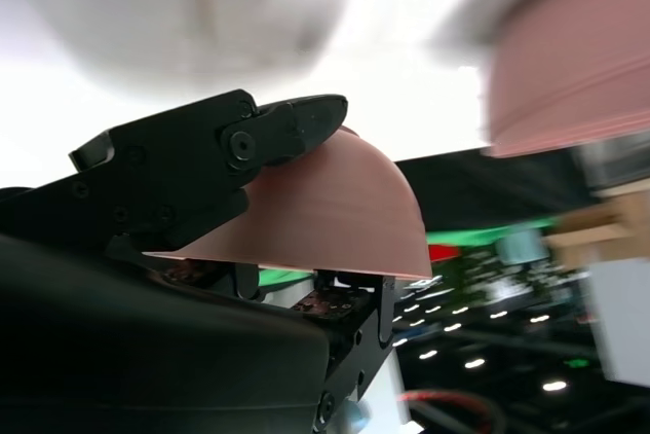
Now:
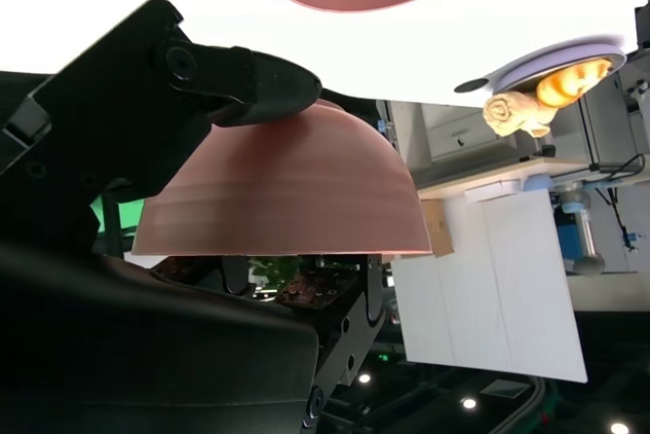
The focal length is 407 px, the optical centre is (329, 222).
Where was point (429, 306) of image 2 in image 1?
[641, 316]
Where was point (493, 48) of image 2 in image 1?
out of view
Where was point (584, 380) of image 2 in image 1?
out of view
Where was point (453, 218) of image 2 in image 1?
out of view
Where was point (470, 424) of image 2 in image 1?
out of view
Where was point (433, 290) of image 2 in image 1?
[645, 297]
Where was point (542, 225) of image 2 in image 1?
out of view
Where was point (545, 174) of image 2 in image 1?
out of view
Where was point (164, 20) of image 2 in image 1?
on the gripper
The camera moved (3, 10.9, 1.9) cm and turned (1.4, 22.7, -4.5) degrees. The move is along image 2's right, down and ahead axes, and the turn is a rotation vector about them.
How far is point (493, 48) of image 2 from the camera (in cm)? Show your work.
In image 1: out of view, so can't triangulate
Depth: about 54.2 cm
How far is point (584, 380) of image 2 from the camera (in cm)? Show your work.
In image 1: out of view, so can't triangulate
Depth: about 187.5 cm
